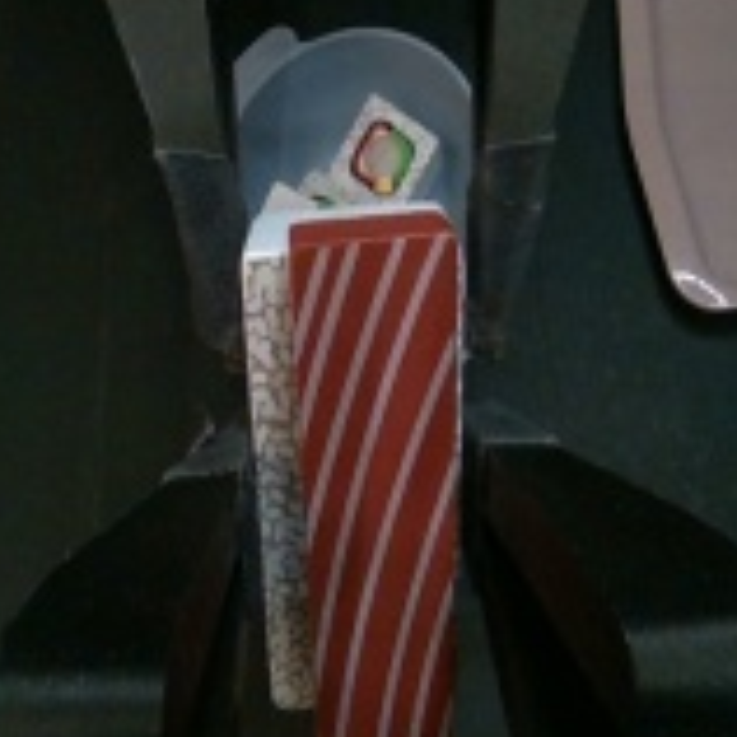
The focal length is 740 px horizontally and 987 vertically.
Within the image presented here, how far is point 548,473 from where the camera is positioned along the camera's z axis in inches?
4.20

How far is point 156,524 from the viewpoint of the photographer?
0.097 meters

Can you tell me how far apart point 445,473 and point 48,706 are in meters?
0.064

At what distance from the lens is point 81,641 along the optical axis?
7.5 cm

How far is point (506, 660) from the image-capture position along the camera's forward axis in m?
0.116

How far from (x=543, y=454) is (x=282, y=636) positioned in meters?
0.052

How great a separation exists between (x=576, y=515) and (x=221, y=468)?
53mm

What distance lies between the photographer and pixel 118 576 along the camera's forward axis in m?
0.086

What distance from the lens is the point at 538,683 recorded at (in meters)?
0.113

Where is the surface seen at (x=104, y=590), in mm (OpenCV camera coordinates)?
(-31, 19, 83)

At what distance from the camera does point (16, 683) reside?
0.071m

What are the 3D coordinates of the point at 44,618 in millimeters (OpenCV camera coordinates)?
(-36, 21, 79)

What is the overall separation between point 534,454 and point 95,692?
0.068 m

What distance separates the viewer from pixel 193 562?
0.089m

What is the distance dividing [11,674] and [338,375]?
5.4cm

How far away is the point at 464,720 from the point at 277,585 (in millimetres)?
199

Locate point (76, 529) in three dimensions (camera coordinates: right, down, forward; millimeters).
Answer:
(-138, 57, 339)

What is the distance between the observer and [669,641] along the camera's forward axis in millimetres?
75
